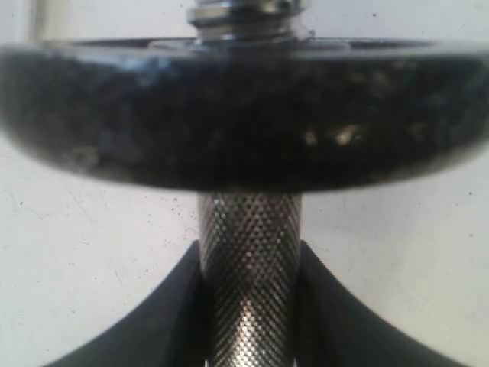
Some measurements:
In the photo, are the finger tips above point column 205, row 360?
yes
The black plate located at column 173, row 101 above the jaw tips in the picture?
yes
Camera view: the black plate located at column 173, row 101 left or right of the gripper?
left
